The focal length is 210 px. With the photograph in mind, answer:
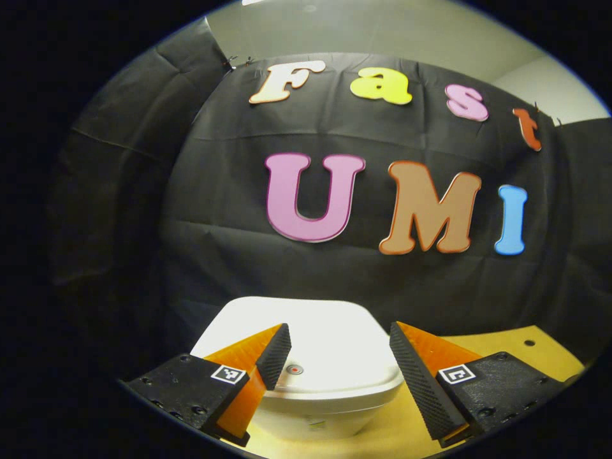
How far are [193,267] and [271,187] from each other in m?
0.453

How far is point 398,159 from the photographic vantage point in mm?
520

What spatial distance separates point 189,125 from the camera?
2.129ft

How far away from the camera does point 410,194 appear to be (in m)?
0.493

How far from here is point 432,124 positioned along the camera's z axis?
48.6 cm

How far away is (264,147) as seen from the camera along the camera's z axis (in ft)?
2.049

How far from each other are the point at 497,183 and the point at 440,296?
48.7cm

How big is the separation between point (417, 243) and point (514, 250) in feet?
1.330

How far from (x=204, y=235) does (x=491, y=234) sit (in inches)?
39.07

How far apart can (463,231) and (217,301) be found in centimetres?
91.6

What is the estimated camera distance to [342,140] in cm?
55.9

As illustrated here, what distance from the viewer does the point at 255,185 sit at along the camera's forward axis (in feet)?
2.100

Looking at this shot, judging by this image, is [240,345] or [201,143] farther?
[201,143]

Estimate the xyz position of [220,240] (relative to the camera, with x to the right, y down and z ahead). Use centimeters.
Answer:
(-29.8, 4.0, 65.9)

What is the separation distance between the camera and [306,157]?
589 millimetres

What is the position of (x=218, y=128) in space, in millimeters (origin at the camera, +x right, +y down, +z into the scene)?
(-371, -447, 657)

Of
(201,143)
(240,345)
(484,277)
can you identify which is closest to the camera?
(240,345)

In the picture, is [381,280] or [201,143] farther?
[201,143]

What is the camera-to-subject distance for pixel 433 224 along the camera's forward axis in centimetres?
50.7

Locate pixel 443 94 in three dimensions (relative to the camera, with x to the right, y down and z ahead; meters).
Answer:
(0.474, -0.593, 0.452)

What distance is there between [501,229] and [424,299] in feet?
1.282

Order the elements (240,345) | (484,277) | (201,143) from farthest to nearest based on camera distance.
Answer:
(201,143) > (484,277) > (240,345)

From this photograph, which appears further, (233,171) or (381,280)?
(233,171)
